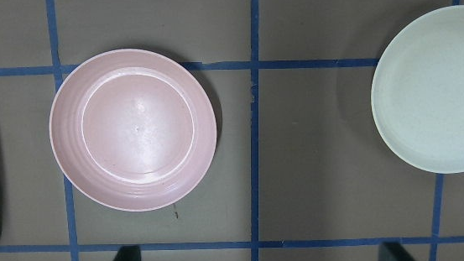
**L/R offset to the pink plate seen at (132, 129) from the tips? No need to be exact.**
5 in left, roughly.

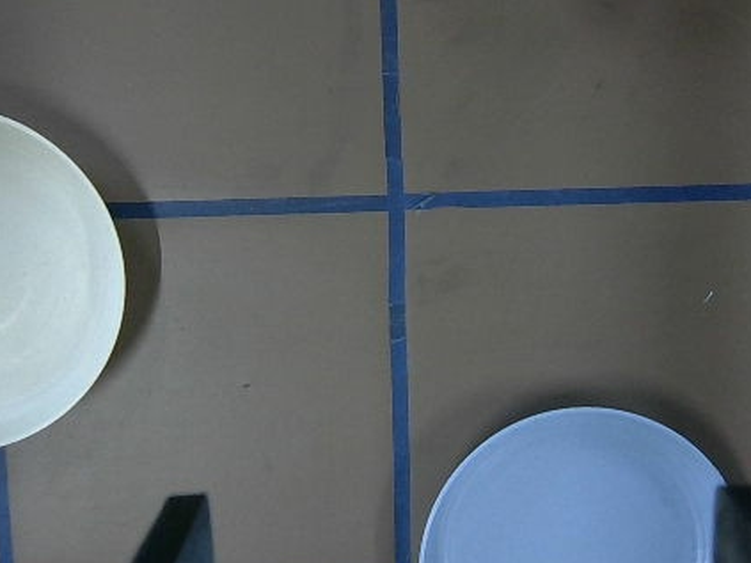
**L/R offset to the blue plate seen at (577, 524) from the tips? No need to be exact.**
4 in right, roughly.

